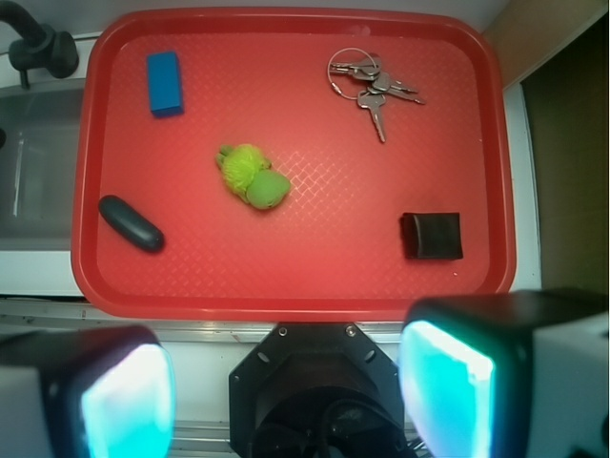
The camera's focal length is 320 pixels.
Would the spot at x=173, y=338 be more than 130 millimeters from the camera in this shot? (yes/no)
yes

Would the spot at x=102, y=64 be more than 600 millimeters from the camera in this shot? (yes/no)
no

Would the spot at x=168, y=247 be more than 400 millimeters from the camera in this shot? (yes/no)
no

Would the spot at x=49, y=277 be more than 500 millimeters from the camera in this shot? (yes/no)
no

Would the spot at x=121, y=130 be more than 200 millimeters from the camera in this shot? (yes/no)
yes

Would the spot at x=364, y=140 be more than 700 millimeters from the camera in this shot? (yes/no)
no

